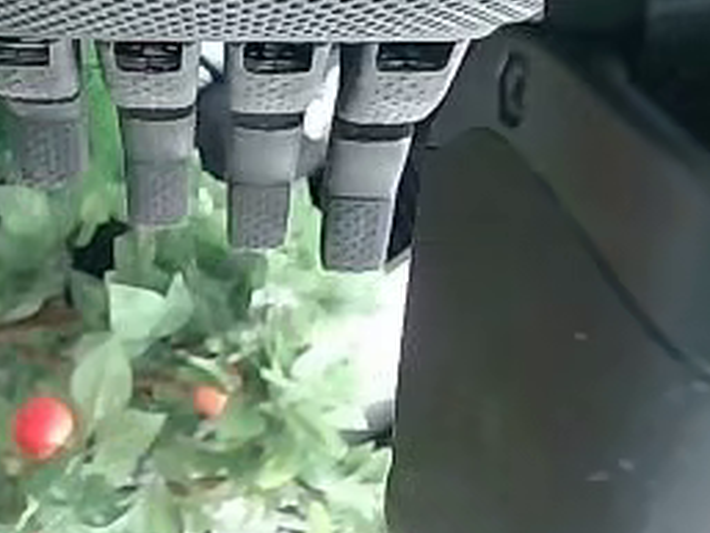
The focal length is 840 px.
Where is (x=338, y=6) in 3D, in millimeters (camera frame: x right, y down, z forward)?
(-2, -25, 81)

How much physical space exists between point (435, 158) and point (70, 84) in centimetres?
8.3

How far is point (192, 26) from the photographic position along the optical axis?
3.28 inches

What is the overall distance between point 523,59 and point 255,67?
0.264 ft

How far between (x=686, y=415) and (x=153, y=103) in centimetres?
11.8

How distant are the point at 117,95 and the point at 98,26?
0.075m

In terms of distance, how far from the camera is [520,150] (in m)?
0.076

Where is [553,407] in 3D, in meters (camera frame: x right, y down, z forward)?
(0.016, 0.012, 0.075)

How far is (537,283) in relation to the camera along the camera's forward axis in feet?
0.249

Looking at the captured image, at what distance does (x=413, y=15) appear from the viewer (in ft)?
0.269

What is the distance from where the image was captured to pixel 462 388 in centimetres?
9.0

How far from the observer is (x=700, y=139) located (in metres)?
0.063

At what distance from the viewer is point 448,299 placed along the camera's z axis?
90 millimetres

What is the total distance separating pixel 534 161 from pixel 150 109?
103 millimetres

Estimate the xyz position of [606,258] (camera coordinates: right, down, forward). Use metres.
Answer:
(0.018, -0.001, 0.068)

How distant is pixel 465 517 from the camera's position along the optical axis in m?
0.092

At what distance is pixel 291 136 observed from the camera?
169 mm
